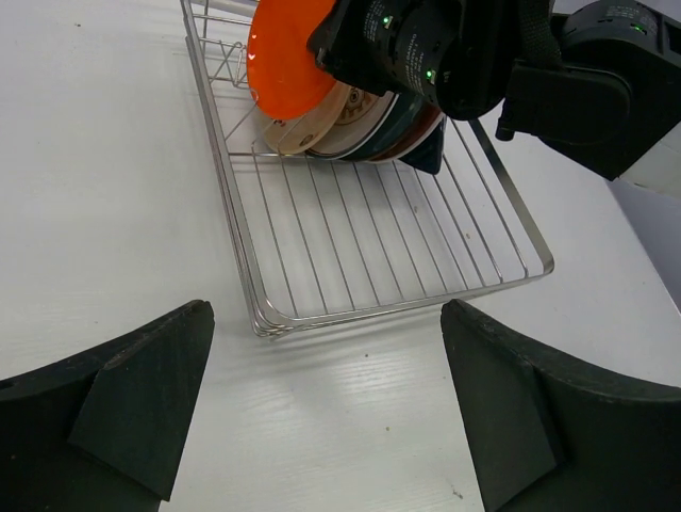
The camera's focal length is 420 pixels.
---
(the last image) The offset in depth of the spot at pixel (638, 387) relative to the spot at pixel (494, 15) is -125 mm.
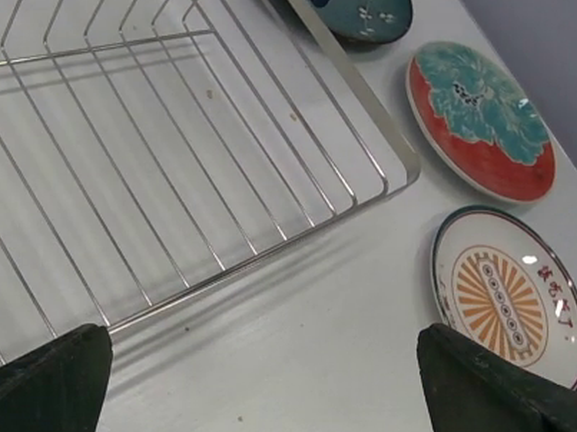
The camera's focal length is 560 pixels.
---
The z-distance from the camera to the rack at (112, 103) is 437 mm.
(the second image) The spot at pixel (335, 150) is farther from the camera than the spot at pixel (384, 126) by 114 mm.
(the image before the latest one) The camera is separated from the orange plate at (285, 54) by 386 mm.
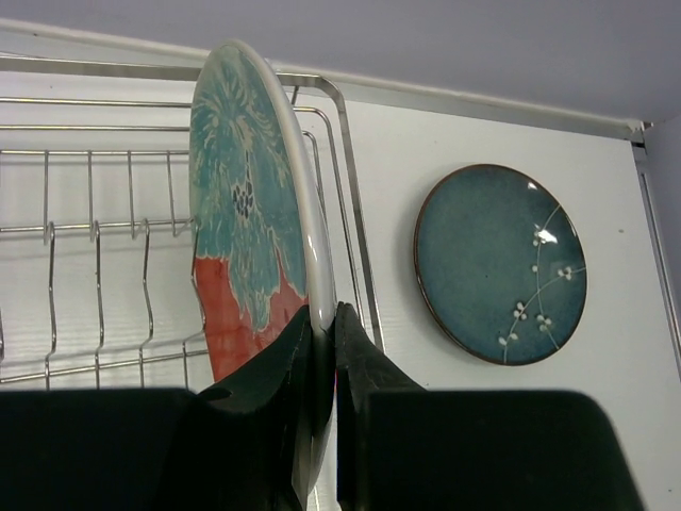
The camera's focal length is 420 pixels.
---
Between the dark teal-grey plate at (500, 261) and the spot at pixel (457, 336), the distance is 103 mm.
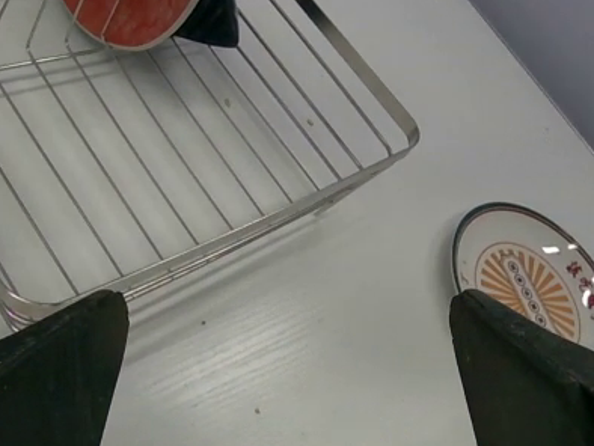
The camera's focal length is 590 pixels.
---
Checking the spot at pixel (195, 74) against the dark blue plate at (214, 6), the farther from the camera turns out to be the spot at pixel (195, 74).
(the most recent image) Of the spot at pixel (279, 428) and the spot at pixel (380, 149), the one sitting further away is the spot at pixel (380, 149).
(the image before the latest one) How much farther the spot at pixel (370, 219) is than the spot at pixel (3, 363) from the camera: 116 mm.
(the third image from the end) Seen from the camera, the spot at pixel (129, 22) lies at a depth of 485 mm.
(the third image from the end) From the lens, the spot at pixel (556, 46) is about 773 mm away.
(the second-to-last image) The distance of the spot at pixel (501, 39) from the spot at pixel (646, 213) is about 316 mm.
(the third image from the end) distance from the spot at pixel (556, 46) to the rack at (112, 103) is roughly 615 mm
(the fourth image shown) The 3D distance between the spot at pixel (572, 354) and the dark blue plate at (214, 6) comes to 411 mm.
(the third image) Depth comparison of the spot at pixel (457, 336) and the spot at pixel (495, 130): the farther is the spot at pixel (495, 130).
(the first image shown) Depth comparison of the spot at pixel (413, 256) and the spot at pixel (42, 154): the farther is the spot at pixel (413, 256).
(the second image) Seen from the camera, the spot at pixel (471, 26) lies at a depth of 773 mm.
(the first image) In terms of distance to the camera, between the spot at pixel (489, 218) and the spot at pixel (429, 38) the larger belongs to the spot at pixel (489, 218).
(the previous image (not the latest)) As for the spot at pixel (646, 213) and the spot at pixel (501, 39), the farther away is the spot at pixel (646, 213).
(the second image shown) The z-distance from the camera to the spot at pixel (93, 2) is 478 mm.
